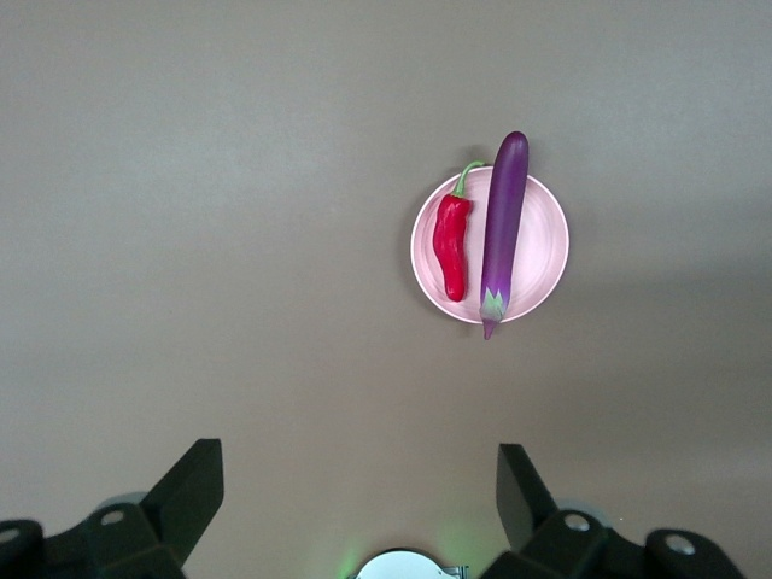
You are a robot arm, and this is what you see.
What's the along-axis gap between the gripper tips and the red chili pepper located at (454, 210)?
=> Close to 15.9in.
What's the spacing between the jaw tips and the purple eggplant located at (510, 168)?
=> roughly 17.4in
In the gripper frame, how far must I translate up or down so I'm aligned with the red chili pepper located at (454, 210)?
=> Should be 5.0in up.
